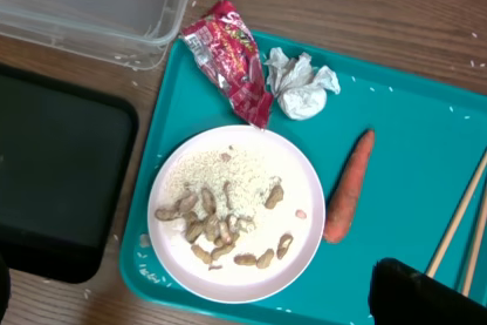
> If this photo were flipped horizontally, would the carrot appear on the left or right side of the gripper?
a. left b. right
a
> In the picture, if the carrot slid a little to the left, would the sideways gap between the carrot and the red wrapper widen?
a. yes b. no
b
